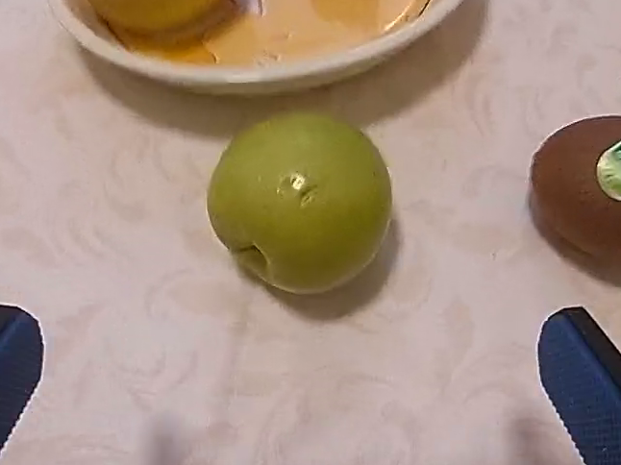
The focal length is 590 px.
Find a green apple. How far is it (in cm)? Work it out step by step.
Pixel: (299, 195)
Edges: (220, 160), (382, 241)
Apparent span = √((382 − 220)² + (241 − 160)²) = 181 px
True span ≈ 5.2 cm
Depth = focal length × true span ÷ apparent span = 590 × 5.2 ÷ 181 = 17.0 cm
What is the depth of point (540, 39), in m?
0.245
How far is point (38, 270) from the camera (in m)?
0.199
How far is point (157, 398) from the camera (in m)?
0.172
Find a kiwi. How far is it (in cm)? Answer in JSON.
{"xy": [614, 182], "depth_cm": 16.2}
